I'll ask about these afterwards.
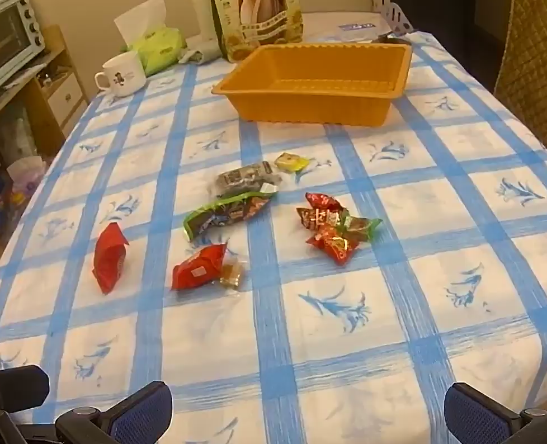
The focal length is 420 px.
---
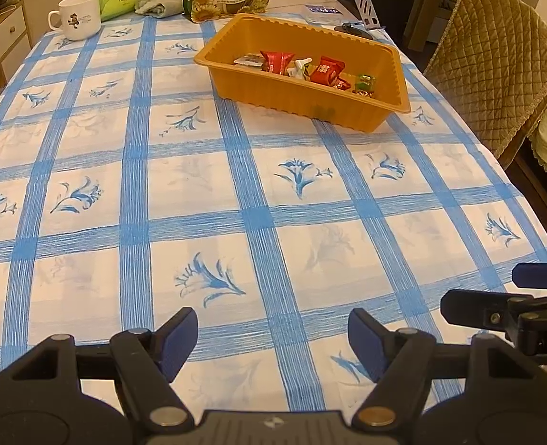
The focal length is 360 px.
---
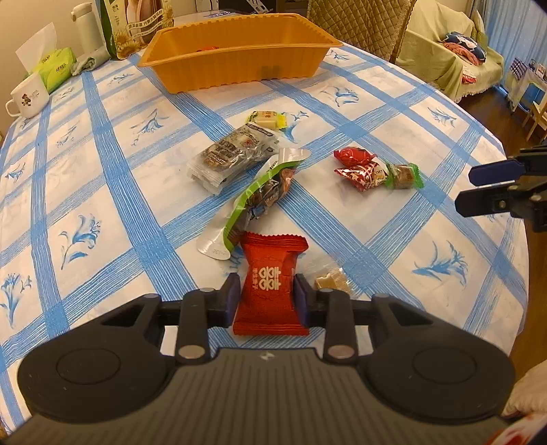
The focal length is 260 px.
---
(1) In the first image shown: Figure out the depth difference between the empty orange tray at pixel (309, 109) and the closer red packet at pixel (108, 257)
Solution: 15.7 cm
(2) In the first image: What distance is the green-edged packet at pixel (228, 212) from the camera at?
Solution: 44.5 cm
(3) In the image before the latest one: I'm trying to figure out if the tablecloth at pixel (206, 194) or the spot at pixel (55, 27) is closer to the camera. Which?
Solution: the tablecloth at pixel (206, 194)
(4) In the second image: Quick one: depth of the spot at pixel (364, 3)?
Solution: 62.9 cm
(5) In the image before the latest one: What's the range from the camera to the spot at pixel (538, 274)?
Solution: 20.0 cm
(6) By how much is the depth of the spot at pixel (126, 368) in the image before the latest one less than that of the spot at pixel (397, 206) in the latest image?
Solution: 13.4 cm
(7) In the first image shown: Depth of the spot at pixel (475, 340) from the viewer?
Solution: 30.2 cm
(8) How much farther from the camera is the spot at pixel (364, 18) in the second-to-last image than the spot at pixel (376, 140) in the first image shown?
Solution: 9.2 cm
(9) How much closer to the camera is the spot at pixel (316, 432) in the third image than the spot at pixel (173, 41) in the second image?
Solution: 53.1 cm
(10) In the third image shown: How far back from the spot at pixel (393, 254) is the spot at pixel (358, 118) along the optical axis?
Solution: 9.7 cm
